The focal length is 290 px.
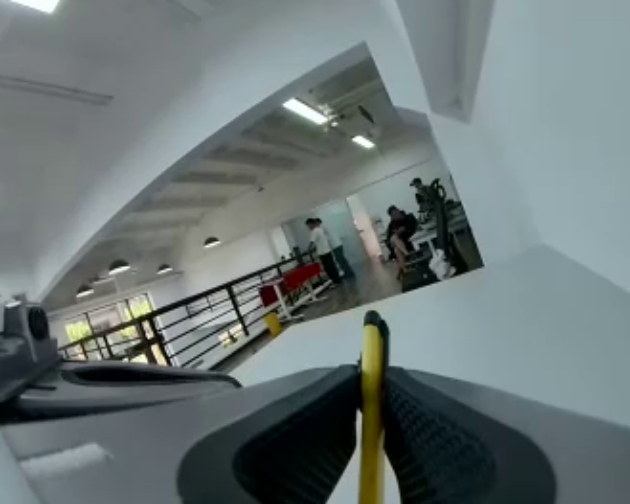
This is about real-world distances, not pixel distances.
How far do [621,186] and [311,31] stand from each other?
196.8cm

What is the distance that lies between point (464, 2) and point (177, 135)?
237.1cm

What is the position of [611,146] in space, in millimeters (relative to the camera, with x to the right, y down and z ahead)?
(414, -148, 260)

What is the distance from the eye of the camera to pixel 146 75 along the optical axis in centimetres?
228.8

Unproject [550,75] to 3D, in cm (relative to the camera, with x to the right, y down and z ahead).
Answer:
(39.7, -31.1, 34.4)

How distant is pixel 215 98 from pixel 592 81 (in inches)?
90.46

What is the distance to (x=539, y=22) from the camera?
0.29 meters

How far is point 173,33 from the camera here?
6.811 feet

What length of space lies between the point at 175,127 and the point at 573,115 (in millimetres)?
2620

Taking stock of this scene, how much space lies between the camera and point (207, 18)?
191.9 cm

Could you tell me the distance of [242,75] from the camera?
1.89 meters

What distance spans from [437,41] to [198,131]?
2.04 meters

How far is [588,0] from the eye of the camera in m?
0.17

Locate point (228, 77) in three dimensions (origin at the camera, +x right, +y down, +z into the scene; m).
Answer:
(-0.677, -1.244, 1.943)

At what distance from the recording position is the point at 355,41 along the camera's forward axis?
4.982 ft

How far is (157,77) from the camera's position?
88.11 inches

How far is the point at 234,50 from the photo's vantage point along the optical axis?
188.1cm
